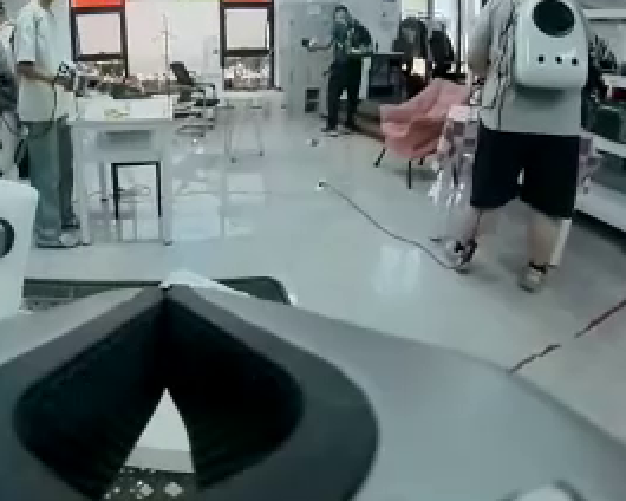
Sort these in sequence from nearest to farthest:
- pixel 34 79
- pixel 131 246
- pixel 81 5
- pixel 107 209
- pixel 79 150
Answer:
pixel 34 79 < pixel 79 150 < pixel 131 246 < pixel 107 209 < pixel 81 5

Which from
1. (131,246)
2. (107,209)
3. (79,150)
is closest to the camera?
(79,150)

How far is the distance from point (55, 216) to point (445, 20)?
5.90 meters

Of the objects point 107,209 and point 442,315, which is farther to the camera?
point 107,209

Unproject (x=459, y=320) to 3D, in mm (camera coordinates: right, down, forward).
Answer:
(680, 340, 1828)

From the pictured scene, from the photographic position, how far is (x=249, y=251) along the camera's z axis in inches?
86.00

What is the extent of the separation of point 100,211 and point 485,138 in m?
2.38

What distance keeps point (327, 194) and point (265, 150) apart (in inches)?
48.27

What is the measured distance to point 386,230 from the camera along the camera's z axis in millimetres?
2528

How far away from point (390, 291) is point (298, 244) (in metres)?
0.62

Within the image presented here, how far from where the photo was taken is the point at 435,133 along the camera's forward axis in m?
2.99

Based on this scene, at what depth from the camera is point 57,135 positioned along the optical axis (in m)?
1.50

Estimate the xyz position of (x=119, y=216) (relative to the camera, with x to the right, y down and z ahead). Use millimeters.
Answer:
(-1298, -170, 2236)

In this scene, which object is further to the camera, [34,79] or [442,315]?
[442,315]

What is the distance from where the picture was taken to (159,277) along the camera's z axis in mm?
1844

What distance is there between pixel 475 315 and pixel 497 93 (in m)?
1.00

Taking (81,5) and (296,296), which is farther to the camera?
(81,5)

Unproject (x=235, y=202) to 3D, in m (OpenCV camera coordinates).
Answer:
(-0.574, -0.350, 2.704)

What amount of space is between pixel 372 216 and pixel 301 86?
2.72m

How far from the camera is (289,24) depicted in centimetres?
402.8

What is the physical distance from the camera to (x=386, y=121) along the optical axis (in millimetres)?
3345

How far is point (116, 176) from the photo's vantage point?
2.18 m

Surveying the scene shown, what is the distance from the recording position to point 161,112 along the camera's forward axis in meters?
1.78
